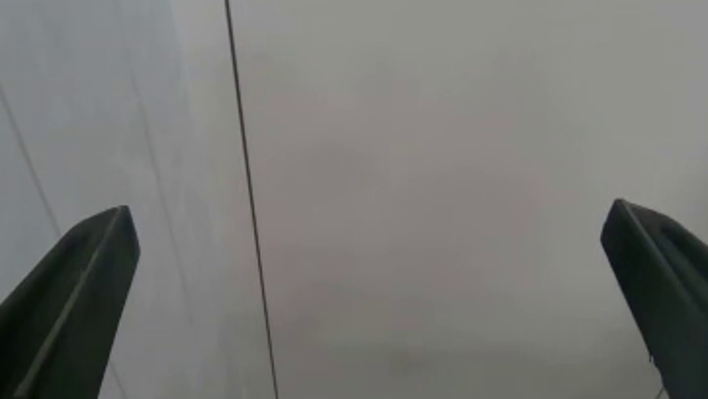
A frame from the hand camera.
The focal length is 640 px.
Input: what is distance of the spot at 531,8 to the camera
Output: 39 centimeters or so.
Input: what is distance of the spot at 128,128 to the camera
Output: 29 centimeters or so.
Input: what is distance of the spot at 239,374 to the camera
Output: 62 centimeters or so.
